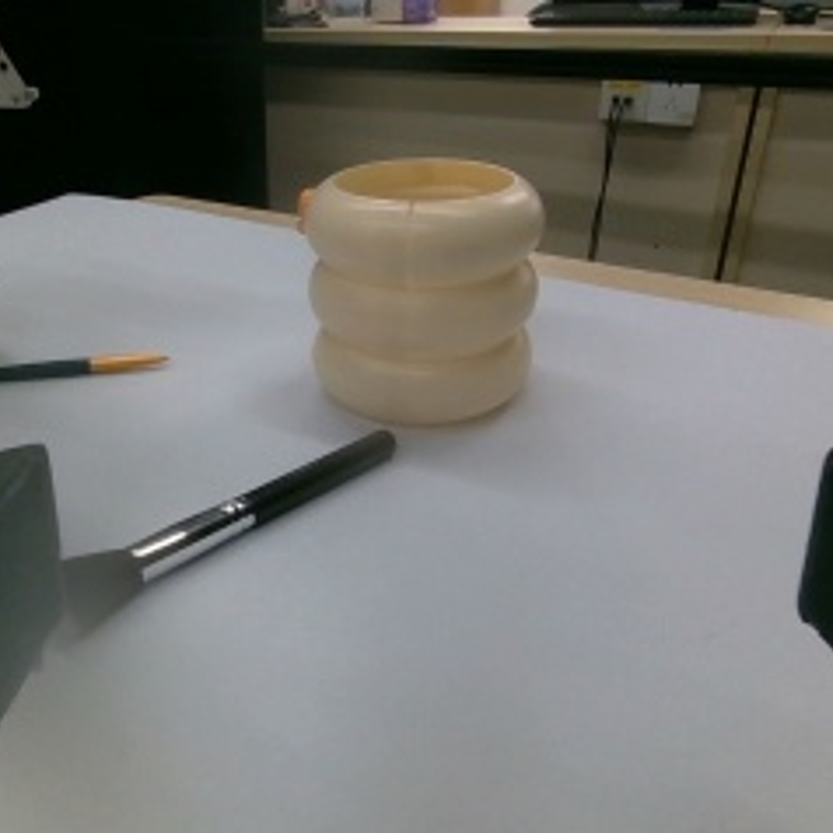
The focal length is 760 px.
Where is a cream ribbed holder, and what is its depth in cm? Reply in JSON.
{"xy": [425, 225], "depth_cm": 28.9}
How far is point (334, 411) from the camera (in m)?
0.355
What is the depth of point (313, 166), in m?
1.808
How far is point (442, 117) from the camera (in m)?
1.594
